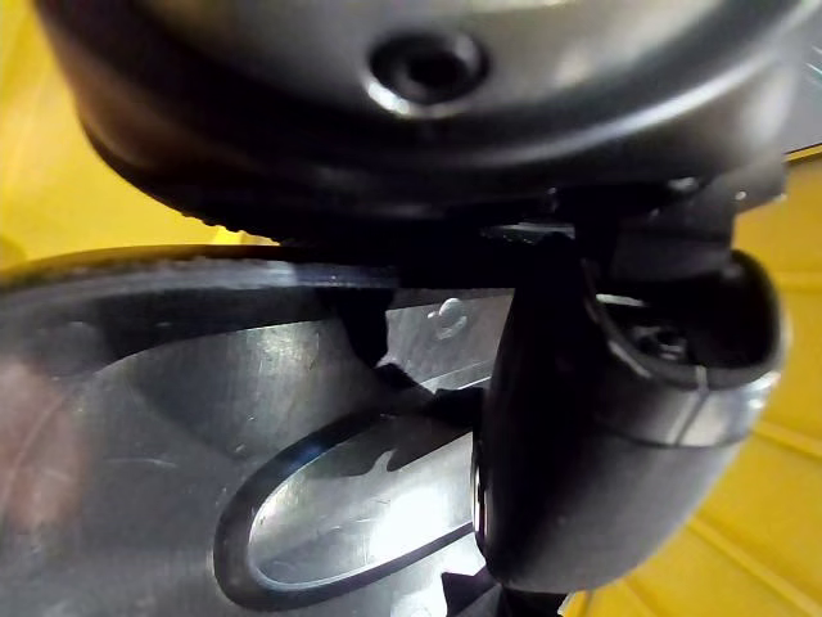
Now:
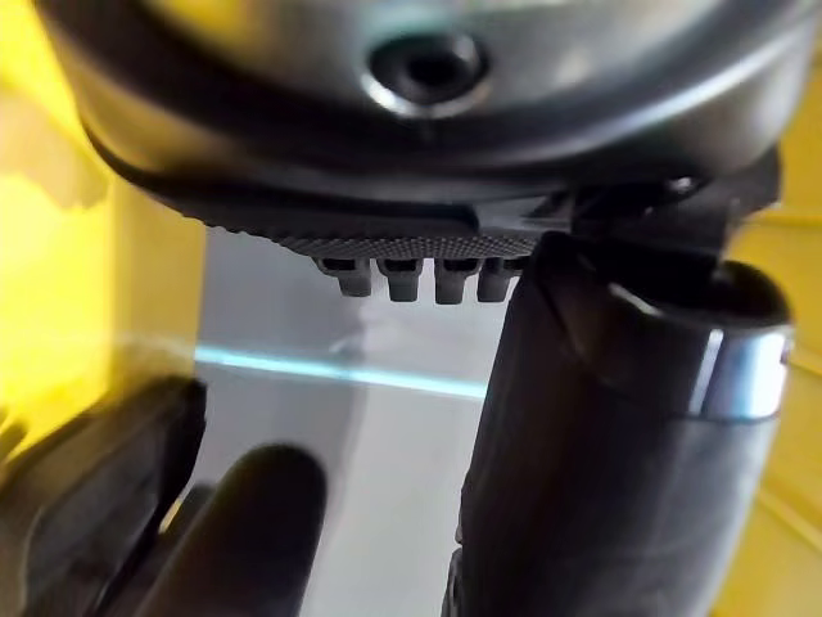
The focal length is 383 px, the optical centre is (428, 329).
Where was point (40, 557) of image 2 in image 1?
out of view
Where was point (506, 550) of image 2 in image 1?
on the gripper
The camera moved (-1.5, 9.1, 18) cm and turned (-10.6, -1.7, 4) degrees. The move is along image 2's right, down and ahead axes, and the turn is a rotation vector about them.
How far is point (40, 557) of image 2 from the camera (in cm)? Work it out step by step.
In image 1: out of view, so can't triangulate
Depth by eye ≈ 6.5 cm
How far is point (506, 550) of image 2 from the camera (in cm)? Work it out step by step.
In image 1: it moves with the camera, so can't triangulate
Depth by eye ≈ 6.4 cm
